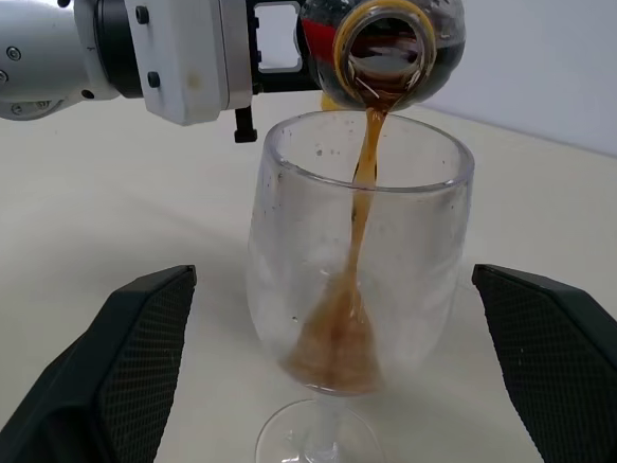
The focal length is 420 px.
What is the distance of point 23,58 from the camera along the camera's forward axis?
185 millimetres

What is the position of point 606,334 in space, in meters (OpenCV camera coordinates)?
(0.048, 0.017, 0.068)

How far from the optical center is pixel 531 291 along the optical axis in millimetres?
81

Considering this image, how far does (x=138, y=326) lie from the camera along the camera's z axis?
0.067 meters

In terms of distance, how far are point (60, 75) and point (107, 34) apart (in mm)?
32

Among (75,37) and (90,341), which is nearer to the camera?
(90,341)

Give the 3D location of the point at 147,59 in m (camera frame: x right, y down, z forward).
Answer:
(-0.065, -0.069, 0.165)

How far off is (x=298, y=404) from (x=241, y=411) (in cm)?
3.5

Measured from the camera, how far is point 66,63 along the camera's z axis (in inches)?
7.34

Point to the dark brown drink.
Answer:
(361, 213)

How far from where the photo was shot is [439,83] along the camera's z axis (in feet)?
0.445

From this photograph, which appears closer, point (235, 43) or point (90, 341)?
point (90, 341)

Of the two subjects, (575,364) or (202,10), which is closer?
(575,364)

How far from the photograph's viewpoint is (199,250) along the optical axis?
1.197 ft

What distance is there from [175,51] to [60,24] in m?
0.069

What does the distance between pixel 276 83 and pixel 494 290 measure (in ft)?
0.425

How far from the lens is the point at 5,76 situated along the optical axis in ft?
0.616

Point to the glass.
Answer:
(352, 301)

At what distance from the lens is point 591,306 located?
7.3 cm
